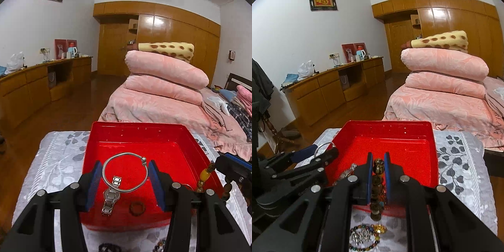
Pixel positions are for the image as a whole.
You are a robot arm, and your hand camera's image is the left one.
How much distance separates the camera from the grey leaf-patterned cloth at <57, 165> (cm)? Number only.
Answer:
23
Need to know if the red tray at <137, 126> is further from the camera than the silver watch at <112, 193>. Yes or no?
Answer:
Yes
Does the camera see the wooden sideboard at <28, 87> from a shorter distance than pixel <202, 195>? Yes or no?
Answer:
No
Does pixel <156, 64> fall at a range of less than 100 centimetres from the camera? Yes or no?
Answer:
Yes
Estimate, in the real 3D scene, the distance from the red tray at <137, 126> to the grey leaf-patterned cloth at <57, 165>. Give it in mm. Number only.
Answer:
216
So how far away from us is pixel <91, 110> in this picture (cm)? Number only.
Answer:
148
